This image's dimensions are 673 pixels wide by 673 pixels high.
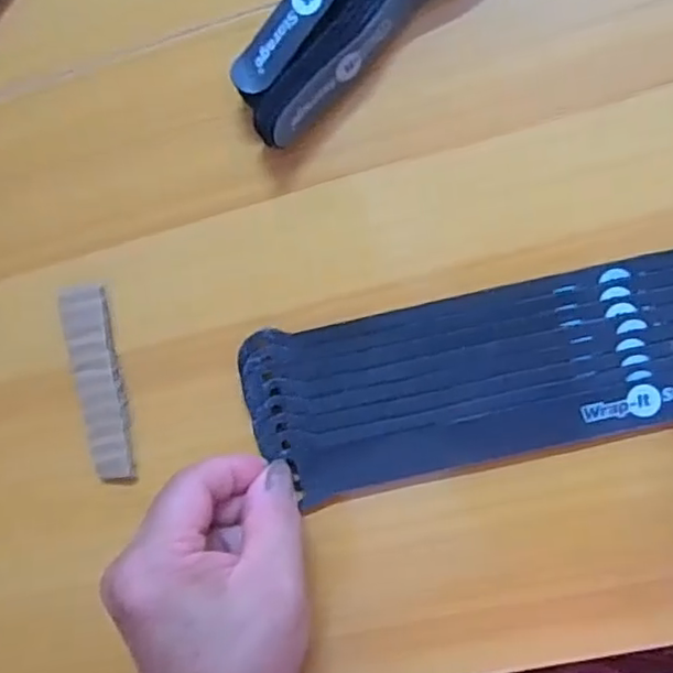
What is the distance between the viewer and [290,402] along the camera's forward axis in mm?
300

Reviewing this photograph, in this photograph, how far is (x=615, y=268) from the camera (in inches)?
10.61

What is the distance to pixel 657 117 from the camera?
0.268 meters

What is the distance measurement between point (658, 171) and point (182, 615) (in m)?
0.246

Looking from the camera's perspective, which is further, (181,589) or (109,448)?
(109,448)

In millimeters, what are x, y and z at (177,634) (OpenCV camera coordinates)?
(-53, 102, 244)

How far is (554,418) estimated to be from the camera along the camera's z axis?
0.281m

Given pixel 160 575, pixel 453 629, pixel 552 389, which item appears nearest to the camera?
pixel 160 575

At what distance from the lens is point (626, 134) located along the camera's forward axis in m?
0.272

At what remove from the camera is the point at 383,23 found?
0.904 ft

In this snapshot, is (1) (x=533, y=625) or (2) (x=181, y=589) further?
(1) (x=533, y=625)

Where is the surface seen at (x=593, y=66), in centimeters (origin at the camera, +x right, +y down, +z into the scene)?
(10.4, -10.9, 27.2)

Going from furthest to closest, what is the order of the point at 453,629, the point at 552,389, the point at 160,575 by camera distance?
1. the point at 453,629
2. the point at 552,389
3. the point at 160,575

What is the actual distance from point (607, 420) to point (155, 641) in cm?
18.6

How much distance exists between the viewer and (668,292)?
0.870 ft

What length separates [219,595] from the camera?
253 mm

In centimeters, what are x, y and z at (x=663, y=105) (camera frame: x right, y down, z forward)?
(13.0, -9.2, 26.6)

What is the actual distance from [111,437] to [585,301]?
0.211 m

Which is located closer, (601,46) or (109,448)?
(601,46)

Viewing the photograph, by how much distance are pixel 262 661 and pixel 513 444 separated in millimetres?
127

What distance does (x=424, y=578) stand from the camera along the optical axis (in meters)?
0.312

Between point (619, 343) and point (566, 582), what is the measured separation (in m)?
0.112
